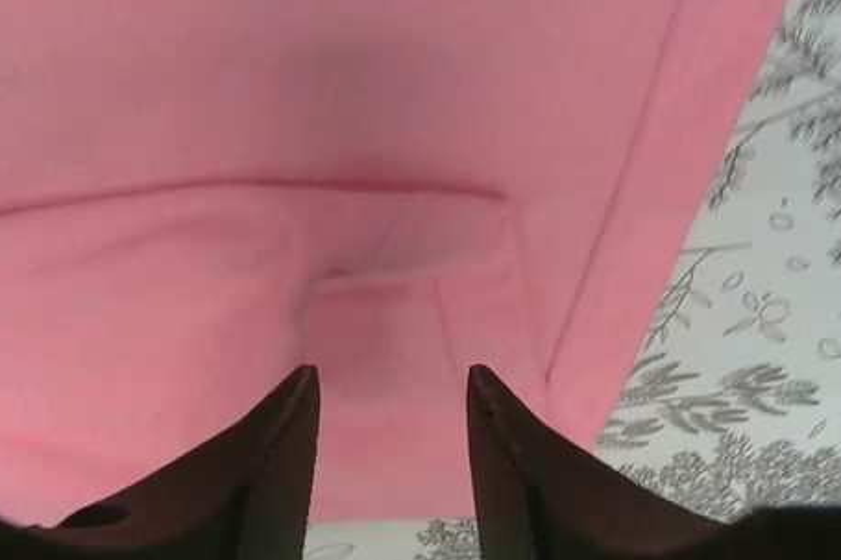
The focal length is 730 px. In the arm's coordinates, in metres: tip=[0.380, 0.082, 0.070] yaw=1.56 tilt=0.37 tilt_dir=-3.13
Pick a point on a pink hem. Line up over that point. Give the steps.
Pink hem: at (268, 58)
Where the gripper would land: (395, 254)
Offset right in the picture ≈ -0.031 m
Offset up in the picture ≈ 0.054 m
Picture right, in the arm's axes = (cos(yaw), sin(yaw)) = (cos(1.56), sin(1.56)) = (0.011, 1.000)
Picture up, in the arm's axes = (-sin(yaw), cos(yaw)) = (-1.000, 0.011)
Move = offset right × picture right + offset up × picture up = -0.031 × (0.011, 1.000) + 0.054 × (-1.000, 0.011) = (-0.054, -0.030) m
Goal = tip + move = (0.380, 0.082) + (-0.054, -0.030) = (0.326, 0.052) m
Length of the move = √((-0.054)² + (-0.030)²) = 0.062 m
Lined up already (within 0.02 m)? 0.062 ≥ 0.02, so no
